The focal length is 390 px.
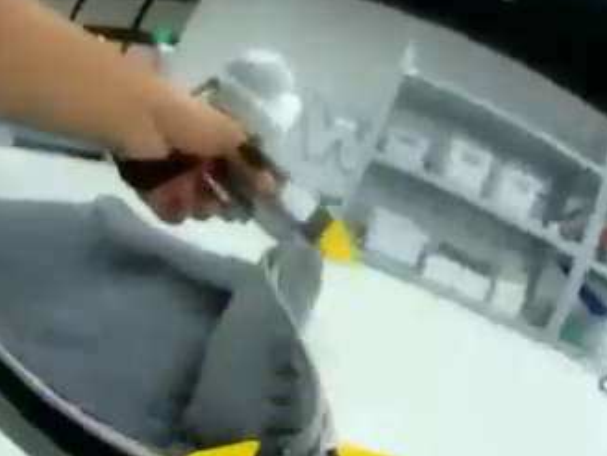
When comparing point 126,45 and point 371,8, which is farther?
point 126,45

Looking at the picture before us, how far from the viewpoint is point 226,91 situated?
291 millimetres

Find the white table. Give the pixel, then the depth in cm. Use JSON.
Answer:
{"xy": [483, 399], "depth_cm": 31.6}

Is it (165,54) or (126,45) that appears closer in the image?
(165,54)

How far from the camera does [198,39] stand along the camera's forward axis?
2.713 metres

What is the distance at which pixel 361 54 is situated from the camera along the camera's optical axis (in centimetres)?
276.0

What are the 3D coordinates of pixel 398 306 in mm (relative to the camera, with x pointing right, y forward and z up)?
(162, 641, -131)

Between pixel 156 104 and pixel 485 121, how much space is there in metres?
2.444

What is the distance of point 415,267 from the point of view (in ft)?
7.970

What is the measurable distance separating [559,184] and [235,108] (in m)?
3.033

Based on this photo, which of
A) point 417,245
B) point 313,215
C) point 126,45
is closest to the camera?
point 313,215

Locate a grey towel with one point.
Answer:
(76, 306)

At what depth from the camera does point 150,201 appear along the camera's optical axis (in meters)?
0.300

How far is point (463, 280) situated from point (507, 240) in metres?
0.617

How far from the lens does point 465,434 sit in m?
0.230

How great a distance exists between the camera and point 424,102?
247.5 cm

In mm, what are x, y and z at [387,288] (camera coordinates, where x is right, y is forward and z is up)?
(178, 809, -125)

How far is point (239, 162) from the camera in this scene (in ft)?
0.960

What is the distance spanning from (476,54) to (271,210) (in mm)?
3068
